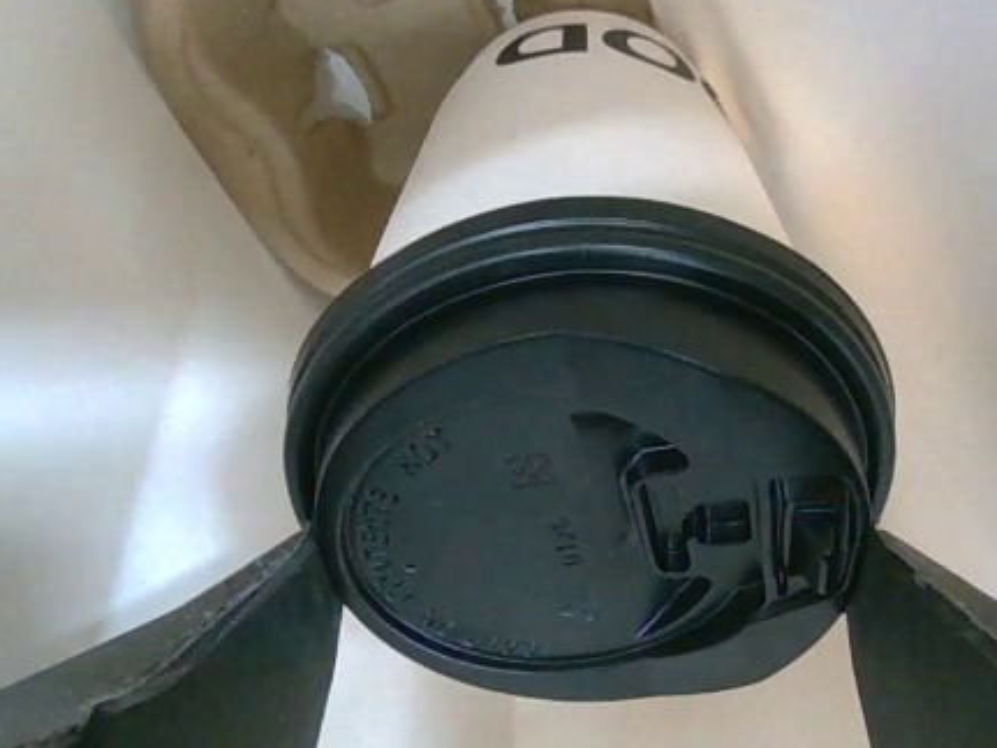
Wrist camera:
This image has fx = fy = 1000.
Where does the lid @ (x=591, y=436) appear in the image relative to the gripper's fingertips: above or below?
The lid @ (x=591, y=436) appears above the gripper's fingertips in the image.

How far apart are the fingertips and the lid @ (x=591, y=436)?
Estimated at 0.029 m.

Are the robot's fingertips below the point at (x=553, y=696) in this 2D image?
No.

